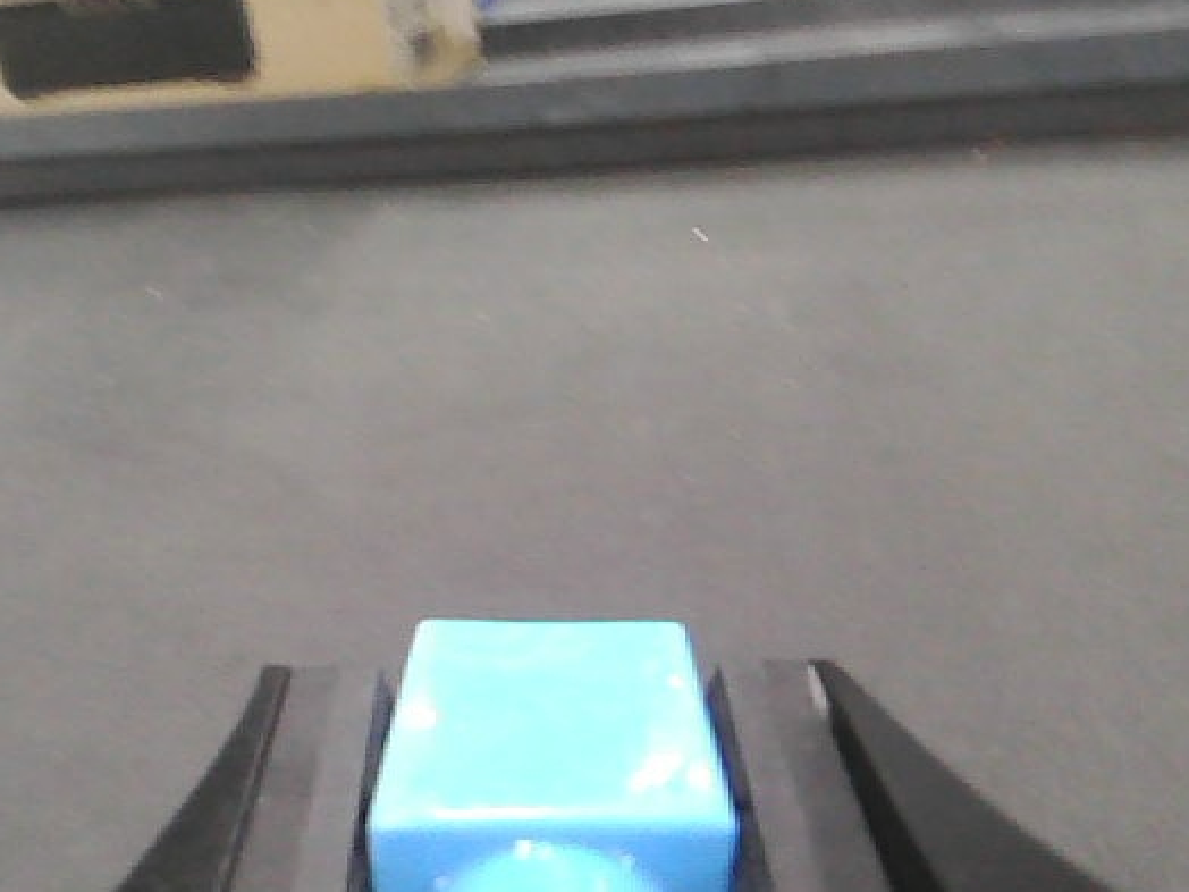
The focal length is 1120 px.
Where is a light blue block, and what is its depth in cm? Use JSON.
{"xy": [561, 734], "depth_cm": 9.6}
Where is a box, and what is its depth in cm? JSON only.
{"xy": [23, 26], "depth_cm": 90.2}
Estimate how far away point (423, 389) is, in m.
0.663
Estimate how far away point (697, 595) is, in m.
0.495
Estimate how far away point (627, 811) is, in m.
0.087
